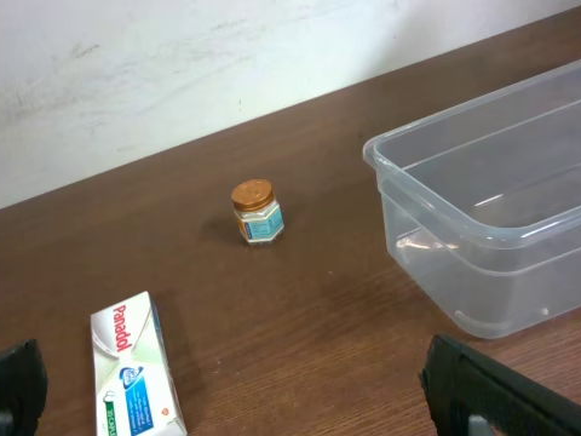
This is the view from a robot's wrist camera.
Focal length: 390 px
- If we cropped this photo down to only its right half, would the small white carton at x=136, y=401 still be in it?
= no
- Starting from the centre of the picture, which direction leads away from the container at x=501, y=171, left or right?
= left
